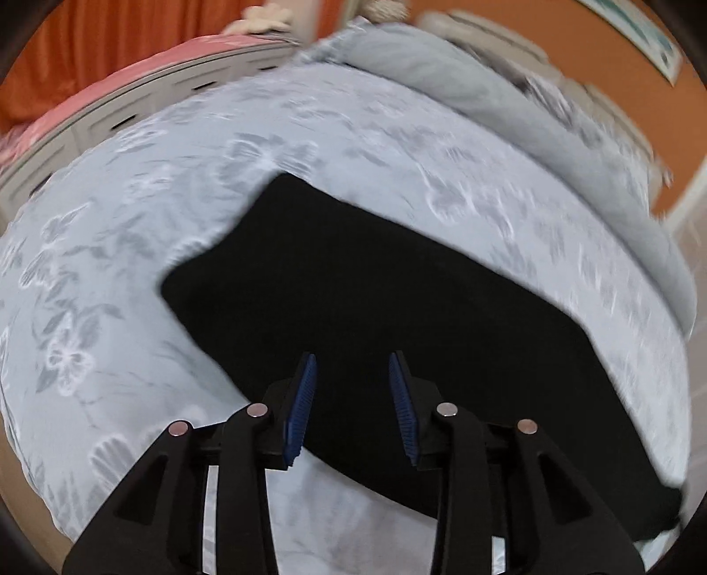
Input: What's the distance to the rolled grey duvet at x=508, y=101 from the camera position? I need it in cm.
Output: 56.3 cm.
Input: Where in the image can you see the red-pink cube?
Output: I don't see the red-pink cube anywhere in the frame.
